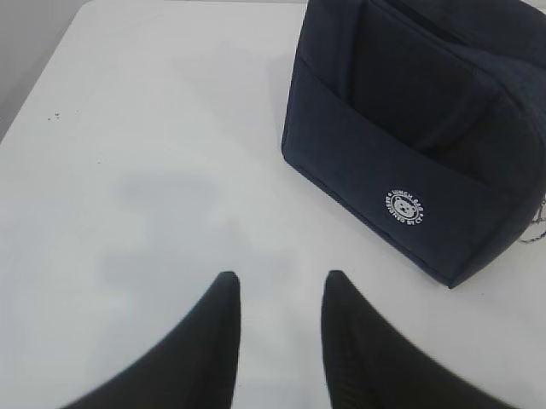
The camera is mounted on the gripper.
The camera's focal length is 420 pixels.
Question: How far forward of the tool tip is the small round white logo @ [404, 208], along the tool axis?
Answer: 8.0 inches.

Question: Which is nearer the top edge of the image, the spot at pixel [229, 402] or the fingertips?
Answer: The fingertips.

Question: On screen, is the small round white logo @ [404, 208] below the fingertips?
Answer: No.

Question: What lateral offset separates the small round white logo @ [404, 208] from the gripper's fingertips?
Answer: Right 3.9 inches.

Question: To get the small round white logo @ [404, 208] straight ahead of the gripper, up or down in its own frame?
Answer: Down.

